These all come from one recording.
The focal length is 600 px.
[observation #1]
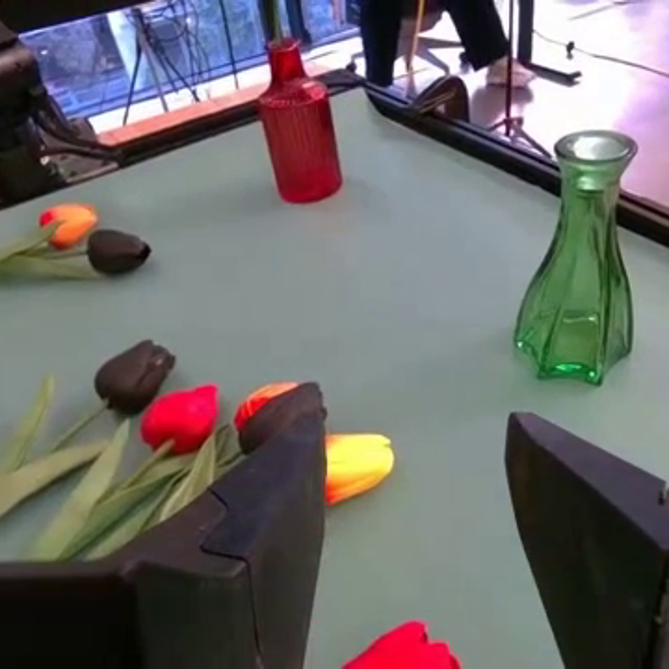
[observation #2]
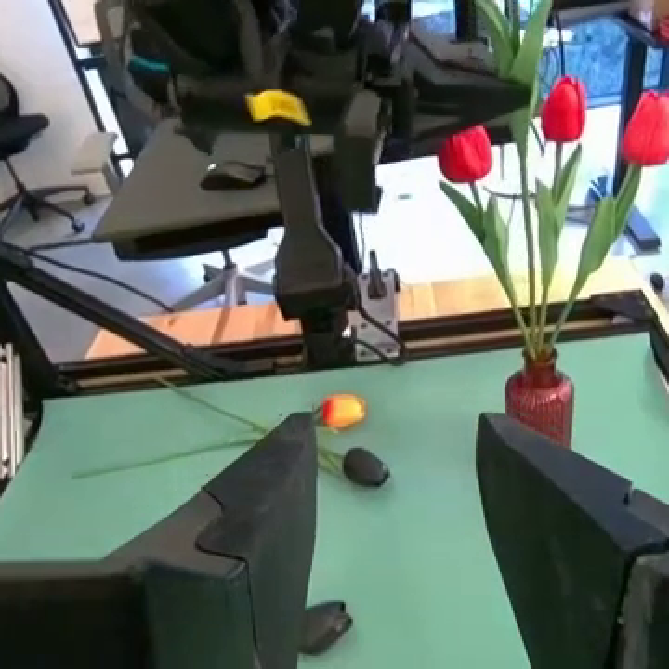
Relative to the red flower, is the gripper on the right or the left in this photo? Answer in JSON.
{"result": "left"}
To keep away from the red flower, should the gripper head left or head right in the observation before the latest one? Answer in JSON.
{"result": "right"}
